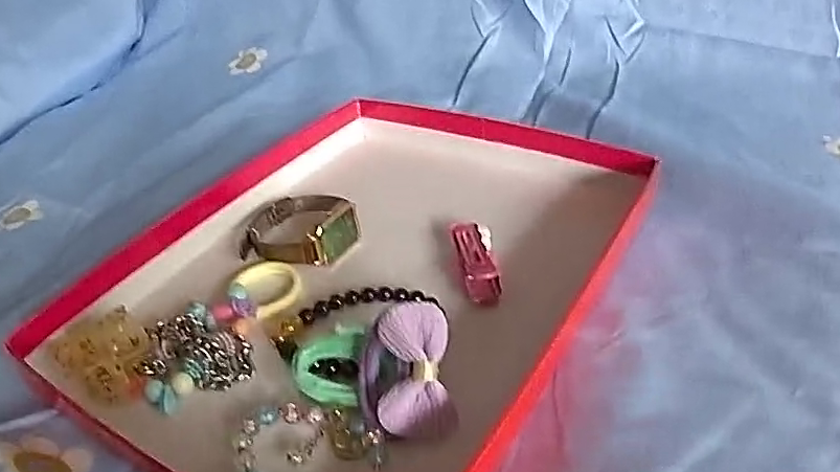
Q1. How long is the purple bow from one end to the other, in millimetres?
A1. 48

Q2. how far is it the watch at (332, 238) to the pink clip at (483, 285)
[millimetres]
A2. 84

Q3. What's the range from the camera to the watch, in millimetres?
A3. 324

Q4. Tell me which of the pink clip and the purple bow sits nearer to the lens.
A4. purple bow

